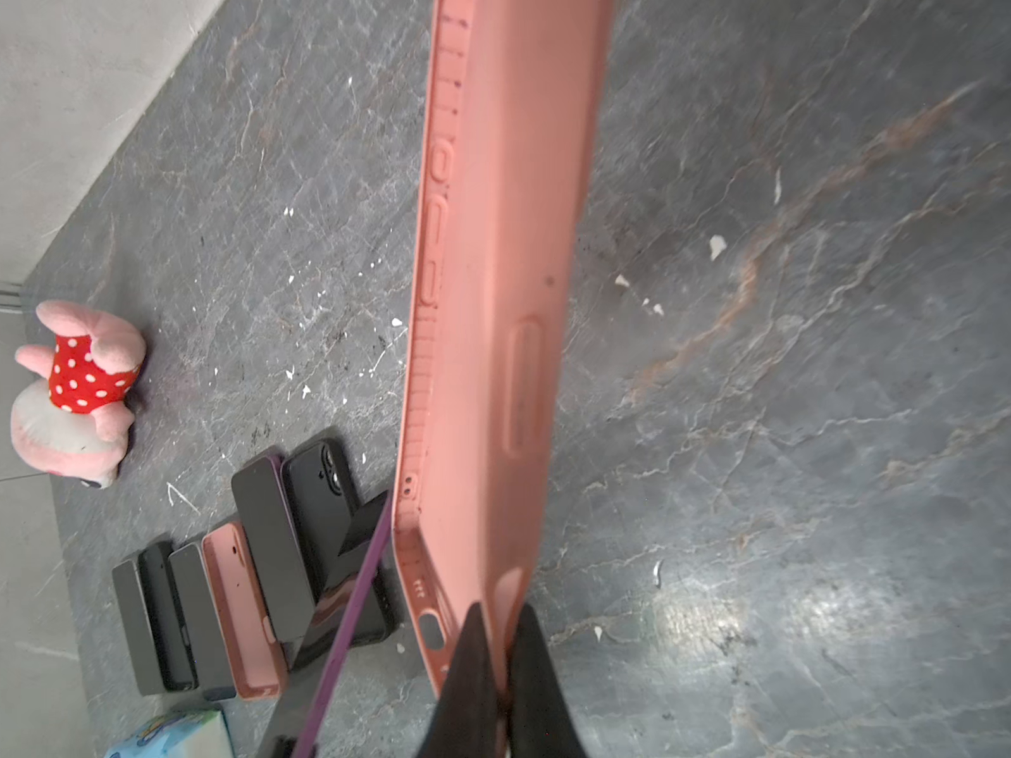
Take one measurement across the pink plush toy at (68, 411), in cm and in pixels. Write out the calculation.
True size ≈ 17.3 cm
Opposite edges: (55, 475), (91, 309)
Apparent size = √((91 − 55)² + (475 − 309)²) = 170 px
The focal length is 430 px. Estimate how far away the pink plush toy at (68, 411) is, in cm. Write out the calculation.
Distance = focal length × true size / apparent size = 430 × 17.3 / 170 = 43.8 cm
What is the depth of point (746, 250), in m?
0.21
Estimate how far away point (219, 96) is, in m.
0.40
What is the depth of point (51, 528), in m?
0.68
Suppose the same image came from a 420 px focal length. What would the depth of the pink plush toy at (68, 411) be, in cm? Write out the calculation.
Distance = focal length × true size / apparent size = 420 × 17.3 / 170 = 42.7 cm
